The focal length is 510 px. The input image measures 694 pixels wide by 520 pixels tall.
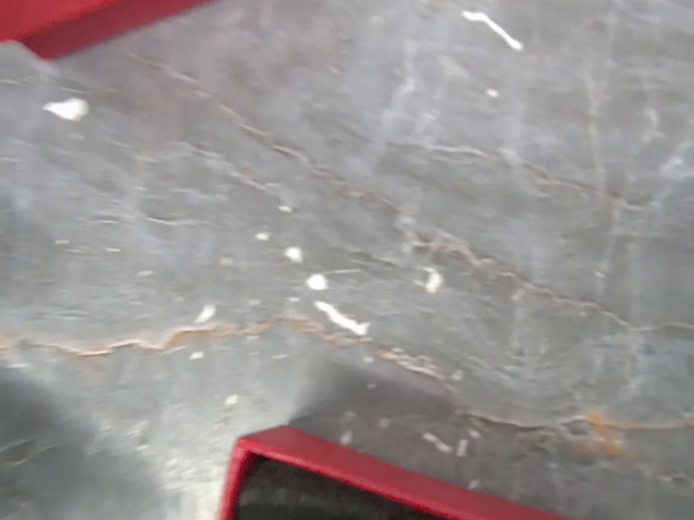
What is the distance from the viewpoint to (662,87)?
12.4 centimetres

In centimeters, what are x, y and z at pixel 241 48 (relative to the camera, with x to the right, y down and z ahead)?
(-2.9, -5.2, 14.2)

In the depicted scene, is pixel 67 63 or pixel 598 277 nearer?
pixel 598 277

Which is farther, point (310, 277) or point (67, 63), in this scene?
point (67, 63)

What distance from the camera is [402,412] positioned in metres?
0.119

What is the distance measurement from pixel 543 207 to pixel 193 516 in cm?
10.9

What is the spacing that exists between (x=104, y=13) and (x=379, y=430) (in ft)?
0.400

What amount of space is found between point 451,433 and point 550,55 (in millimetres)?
85

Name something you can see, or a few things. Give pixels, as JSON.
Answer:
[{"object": "open square red cardboard box", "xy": [464, 518]}]

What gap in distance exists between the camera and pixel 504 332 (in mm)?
119

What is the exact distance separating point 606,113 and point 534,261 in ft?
0.114

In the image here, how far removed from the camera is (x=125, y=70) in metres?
0.147

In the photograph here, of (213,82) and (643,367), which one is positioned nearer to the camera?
(643,367)

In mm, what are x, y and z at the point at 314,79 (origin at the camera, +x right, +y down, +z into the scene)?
(-9, -42, 137)

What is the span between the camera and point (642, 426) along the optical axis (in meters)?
0.111

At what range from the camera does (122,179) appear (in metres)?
0.141

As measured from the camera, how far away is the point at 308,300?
12.7cm

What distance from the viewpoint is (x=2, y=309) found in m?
0.140
